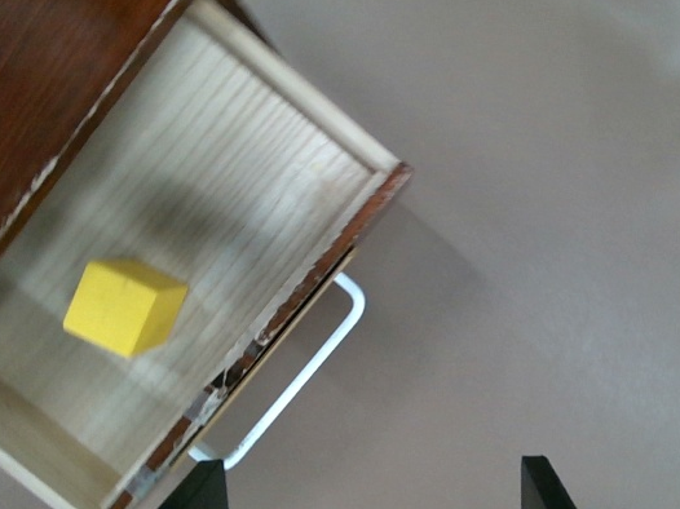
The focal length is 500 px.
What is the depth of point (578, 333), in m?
0.470
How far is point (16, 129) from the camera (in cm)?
27.7
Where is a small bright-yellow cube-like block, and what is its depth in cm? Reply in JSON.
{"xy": [127, 302], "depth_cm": 32.0}
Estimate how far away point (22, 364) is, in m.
0.375
